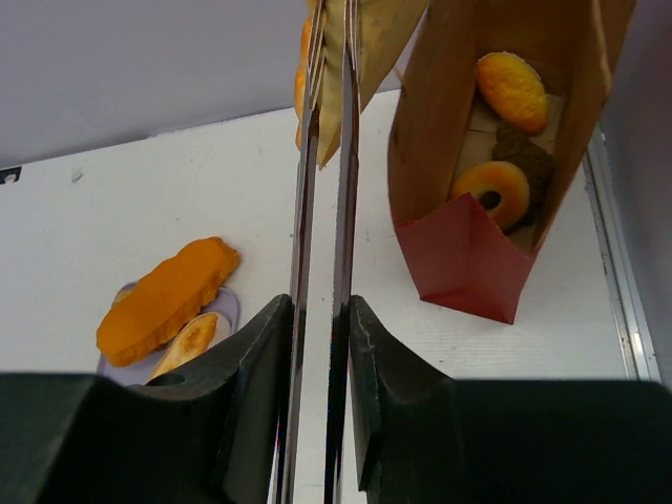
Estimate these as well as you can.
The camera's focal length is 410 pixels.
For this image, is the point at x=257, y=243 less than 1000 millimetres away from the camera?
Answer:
yes
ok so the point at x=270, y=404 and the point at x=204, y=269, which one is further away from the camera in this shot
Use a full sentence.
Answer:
Between the point at x=270, y=404 and the point at x=204, y=269, the more distant from the lens is the point at x=204, y=269.
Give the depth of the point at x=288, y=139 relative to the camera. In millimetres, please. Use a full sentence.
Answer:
The image puts the point at x=288, y=139 at a depth of 650 millimetres.
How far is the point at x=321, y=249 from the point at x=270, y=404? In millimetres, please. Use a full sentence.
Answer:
The point at x=321, y=249 and the point at x=270, y=404 are 478 millimetres apart.
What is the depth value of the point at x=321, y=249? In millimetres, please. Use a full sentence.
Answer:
The distance between the camera and the point at x=321, y=249 comes out to 580 millimetres.
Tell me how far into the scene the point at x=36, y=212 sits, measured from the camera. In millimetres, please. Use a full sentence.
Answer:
The point at x=36, y=212 appears at a camera distance of 772 millimetres.
